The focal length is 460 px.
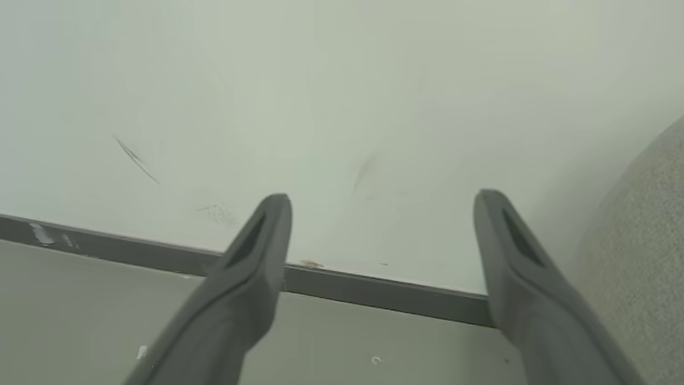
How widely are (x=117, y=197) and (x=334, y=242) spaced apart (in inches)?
10.48

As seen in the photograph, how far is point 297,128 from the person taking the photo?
0.416 metres

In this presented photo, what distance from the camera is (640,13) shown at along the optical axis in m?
0.279

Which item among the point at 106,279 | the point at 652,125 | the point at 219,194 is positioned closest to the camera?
the point at 652,125

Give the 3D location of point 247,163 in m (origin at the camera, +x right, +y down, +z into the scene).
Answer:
(-0.093, -0.027, 0.461)

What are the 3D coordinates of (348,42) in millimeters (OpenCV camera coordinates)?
(5, -113, 352)

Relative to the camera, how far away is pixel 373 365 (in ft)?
1.586

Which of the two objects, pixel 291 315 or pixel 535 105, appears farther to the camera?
pixel 291 315

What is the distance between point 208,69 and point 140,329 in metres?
0.313

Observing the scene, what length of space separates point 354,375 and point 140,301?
277 mm

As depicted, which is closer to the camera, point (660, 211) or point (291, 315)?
point (660, 211)

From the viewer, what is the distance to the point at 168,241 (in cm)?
57.8

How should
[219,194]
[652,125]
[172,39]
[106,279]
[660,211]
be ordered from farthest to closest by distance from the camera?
[106,279] > [219,194] > [172,39] > [652,125] > [660,211]

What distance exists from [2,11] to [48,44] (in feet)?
0.161

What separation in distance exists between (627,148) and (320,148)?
0.248 metres

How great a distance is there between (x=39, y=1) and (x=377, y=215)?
1.188 ft

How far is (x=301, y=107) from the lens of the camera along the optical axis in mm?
401

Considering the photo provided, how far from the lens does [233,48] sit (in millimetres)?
385

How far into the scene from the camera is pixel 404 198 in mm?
431

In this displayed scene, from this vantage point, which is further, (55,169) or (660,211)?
(55,169)

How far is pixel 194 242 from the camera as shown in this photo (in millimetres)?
565

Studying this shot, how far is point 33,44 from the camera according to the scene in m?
0.444

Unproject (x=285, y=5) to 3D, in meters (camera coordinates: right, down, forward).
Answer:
(-0.042, -0.140, 0.348)
